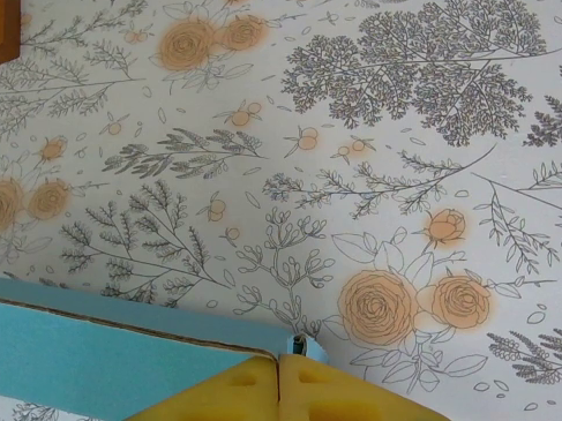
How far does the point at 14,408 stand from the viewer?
25.4cm

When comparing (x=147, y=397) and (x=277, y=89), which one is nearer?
(x=147, y=397)

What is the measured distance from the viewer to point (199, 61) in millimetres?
310

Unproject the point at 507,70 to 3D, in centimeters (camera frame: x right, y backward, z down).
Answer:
(13.1, -26.2, -8.1)

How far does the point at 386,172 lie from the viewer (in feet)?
0.840

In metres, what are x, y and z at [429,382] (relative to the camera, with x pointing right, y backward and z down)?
(0.071, -0.217, 0.082)

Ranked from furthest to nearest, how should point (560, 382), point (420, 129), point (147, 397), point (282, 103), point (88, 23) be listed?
point (88, 23), point (282, 103), point (420, 129), point (560, 382), point (147, 397)

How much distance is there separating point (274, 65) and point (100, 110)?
0.126 m

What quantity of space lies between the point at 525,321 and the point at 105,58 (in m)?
0.318

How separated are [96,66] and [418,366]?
0.294m

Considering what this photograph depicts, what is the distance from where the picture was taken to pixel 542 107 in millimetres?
250

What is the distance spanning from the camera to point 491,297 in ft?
0.734

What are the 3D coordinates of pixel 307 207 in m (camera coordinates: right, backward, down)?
(0.015, -0.259, -0.002)

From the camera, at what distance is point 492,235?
0.765ft

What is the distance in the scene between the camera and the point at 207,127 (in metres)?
0.291

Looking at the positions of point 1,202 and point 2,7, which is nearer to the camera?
point 1,202

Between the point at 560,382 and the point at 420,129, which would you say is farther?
the point at 420,129

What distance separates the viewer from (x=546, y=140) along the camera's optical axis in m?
0.244

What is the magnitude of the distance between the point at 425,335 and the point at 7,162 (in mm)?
298

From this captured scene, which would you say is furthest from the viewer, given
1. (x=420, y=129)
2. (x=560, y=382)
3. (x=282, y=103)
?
(x=282, y=103)

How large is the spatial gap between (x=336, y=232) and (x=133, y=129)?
15.5cm

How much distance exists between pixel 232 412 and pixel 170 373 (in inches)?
1.39

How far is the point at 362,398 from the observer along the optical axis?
0.238ft
